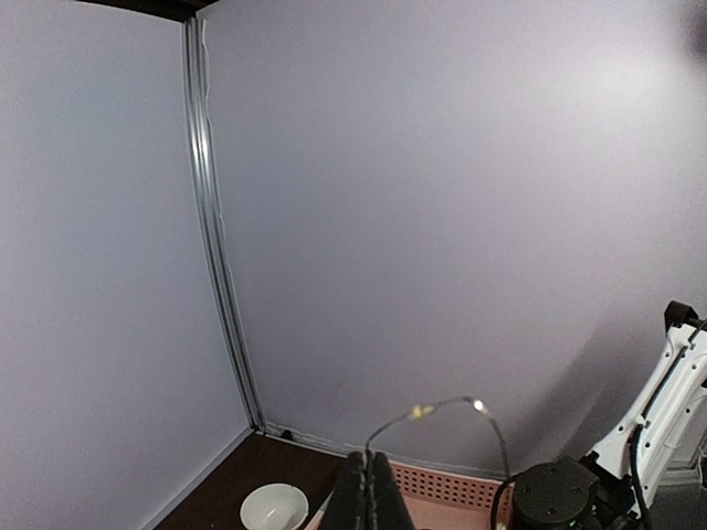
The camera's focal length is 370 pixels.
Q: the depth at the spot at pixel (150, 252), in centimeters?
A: Depth: 60.8 centimeters.
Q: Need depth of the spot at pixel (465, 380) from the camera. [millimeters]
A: I'd say 630 millimeters.
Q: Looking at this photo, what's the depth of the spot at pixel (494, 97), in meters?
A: Roughly 0.478 meters.
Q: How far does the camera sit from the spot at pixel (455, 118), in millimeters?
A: It's 509 millimeters away.
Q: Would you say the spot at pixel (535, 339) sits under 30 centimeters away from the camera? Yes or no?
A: no
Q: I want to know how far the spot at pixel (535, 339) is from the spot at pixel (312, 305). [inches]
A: Roughly 16.1 inches.
